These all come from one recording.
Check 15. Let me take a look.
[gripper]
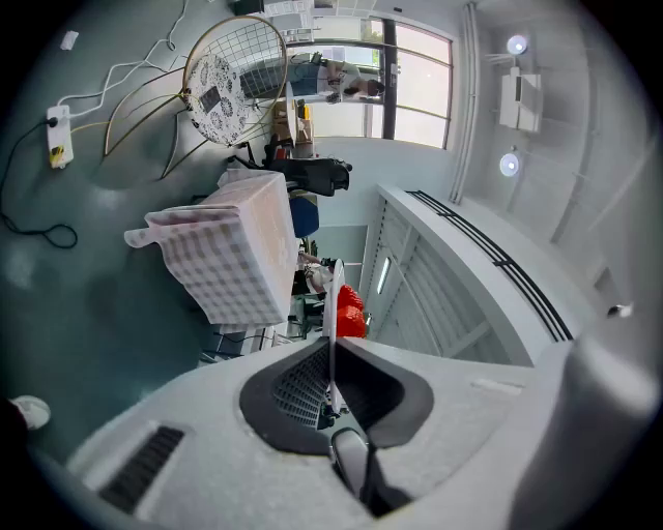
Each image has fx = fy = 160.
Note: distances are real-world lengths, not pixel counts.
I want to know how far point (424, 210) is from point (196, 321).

3.27 m.

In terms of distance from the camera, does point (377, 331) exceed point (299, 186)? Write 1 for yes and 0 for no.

1

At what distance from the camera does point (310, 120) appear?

2.58 m.

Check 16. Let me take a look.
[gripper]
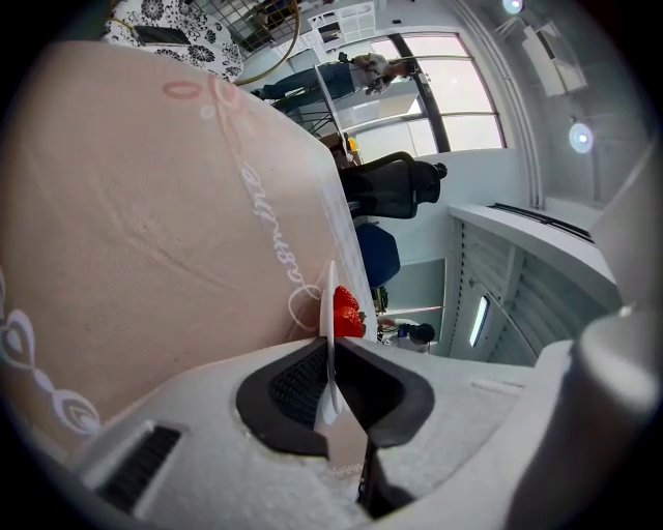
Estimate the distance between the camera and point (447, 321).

4.04 m.

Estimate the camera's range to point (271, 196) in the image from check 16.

0.13 m.

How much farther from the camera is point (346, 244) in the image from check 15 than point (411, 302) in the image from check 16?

0.96 m.

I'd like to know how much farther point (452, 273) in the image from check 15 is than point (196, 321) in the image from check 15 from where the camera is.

1.04 m.

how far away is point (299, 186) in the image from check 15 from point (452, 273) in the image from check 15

2.21 m.

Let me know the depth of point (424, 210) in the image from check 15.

2.44 m.

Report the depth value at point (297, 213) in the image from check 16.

0.17 m.

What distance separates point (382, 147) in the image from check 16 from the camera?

2.99 m.

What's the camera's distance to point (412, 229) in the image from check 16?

3.31 m.

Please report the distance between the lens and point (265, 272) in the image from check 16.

0.11 m.

